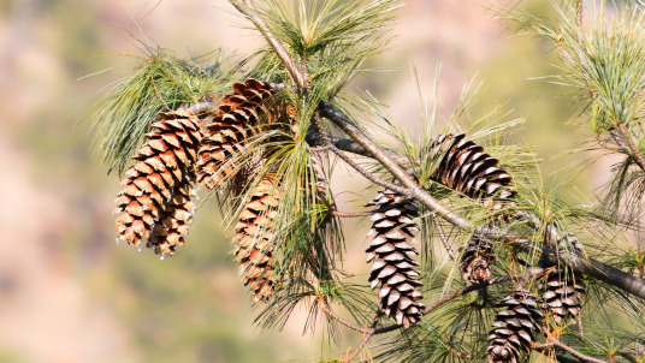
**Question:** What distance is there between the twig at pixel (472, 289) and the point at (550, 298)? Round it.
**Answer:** 9 centimeters

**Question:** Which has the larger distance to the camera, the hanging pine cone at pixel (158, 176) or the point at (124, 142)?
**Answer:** the point at (124, 142)

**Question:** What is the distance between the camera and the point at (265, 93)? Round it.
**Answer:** 132 centimeters

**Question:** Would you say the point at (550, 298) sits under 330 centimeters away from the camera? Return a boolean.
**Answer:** true

